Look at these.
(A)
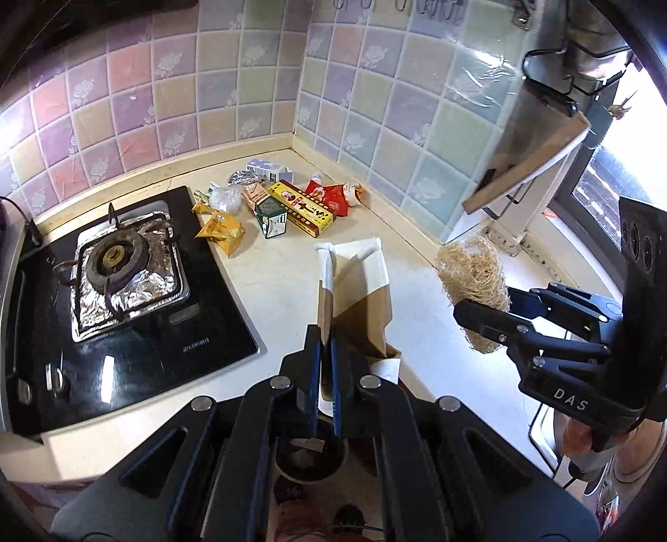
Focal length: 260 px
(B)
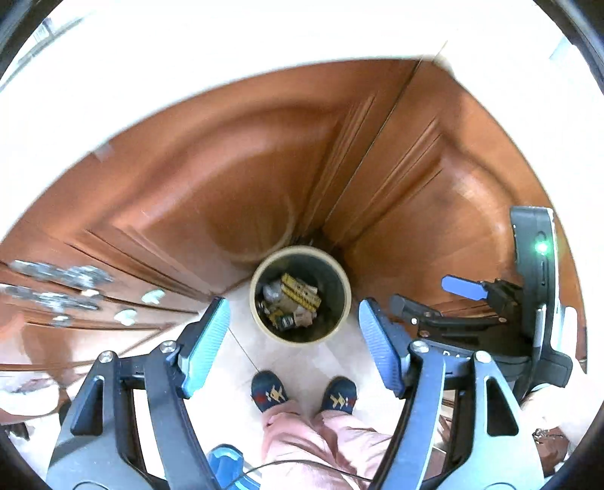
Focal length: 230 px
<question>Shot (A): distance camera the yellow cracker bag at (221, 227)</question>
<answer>40.7 cm</answer>
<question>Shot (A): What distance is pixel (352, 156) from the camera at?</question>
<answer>54.2 cm</answer>
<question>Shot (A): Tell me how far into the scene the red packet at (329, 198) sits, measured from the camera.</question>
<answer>50.6 cm</answer>
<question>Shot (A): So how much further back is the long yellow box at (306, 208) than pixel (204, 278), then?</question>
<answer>10.5 cm</answer>
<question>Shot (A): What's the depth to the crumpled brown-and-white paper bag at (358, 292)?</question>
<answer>12.1 cm</answer>
